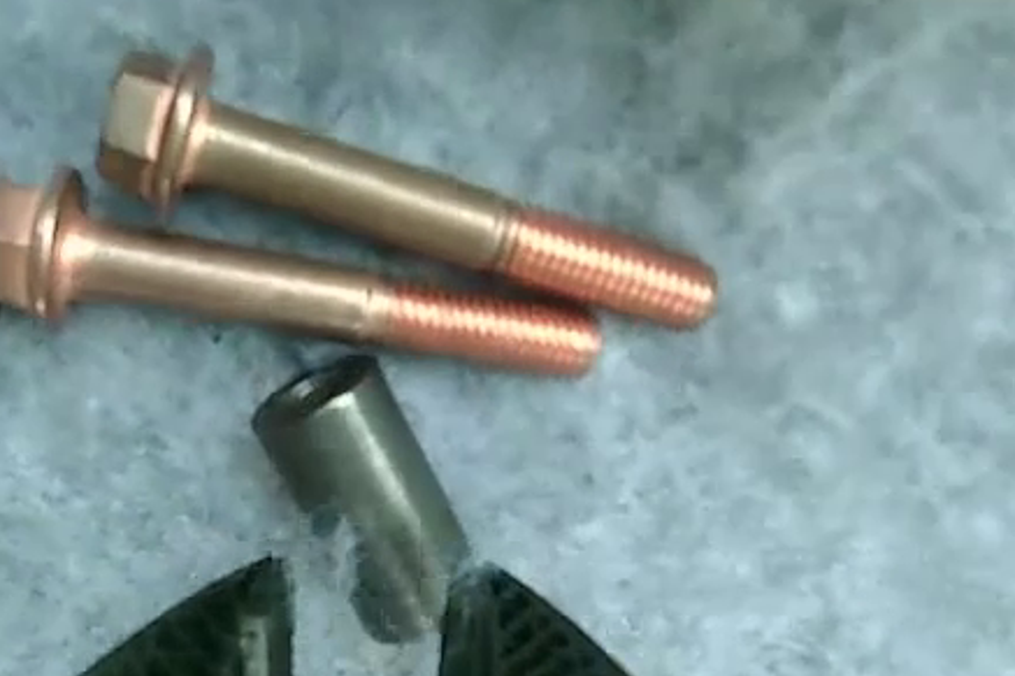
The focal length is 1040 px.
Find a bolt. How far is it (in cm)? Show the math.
Location: (168, 138)
Opposite edges: (110, 99), (583, 303)
Span in pixels = sqrt((583 - 110)**2 + (303 - 99)**2) = 515 px
Actual span ~ 6.0 cm
Distance = focal length * actual span / span in pixels = 1040 * 6.0 / 515 = 12.1 cm
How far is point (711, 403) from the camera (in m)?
0.139
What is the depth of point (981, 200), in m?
0.130
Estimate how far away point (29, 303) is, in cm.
12.1
